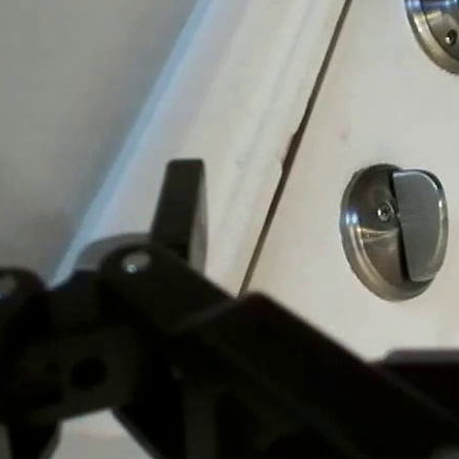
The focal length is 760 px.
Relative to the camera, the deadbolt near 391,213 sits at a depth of 36 cm.
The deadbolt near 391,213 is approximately 5 cm in width.
